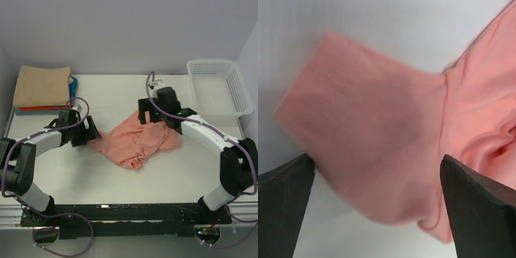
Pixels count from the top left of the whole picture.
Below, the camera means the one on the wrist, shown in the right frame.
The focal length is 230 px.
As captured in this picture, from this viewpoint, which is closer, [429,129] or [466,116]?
[429,129]

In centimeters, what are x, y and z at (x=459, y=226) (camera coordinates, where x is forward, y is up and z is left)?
(11.0, -4.7, -3.5)

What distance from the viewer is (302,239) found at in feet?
0.55

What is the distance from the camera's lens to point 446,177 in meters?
0.13

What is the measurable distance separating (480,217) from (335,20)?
12.3 centimetres

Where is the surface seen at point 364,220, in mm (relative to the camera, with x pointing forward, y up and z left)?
(192, -76, 19)

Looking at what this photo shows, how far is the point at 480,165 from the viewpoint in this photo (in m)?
0.23

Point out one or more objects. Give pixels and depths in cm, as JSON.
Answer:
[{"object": "flat sleeve", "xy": [373, 134], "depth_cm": 15.7}]

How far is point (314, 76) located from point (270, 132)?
41 millimetres

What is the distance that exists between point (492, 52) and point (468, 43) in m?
0.03

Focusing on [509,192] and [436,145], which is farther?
[436,145]

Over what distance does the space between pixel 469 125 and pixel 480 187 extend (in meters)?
0.14

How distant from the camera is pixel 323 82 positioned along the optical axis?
13.7 cm

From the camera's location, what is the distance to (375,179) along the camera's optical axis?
0.531 ft

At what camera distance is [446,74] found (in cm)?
18.5

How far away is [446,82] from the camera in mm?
188

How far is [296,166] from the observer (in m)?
0.12

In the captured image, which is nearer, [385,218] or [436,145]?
[385,218]
